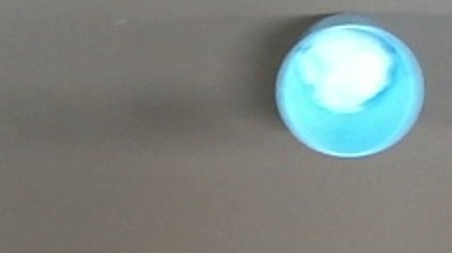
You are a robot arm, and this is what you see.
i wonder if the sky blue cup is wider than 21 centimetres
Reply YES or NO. NO
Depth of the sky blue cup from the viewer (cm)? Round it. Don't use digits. forty-seven centimetres
